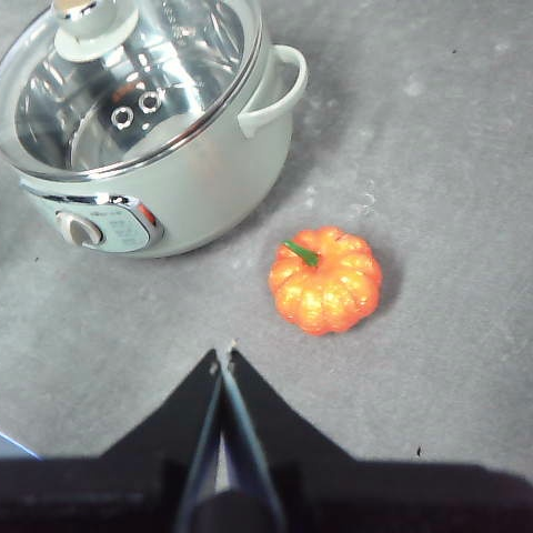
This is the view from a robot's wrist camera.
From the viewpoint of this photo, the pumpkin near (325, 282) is 36.3 cm away.
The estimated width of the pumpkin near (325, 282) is 8.1 cm.
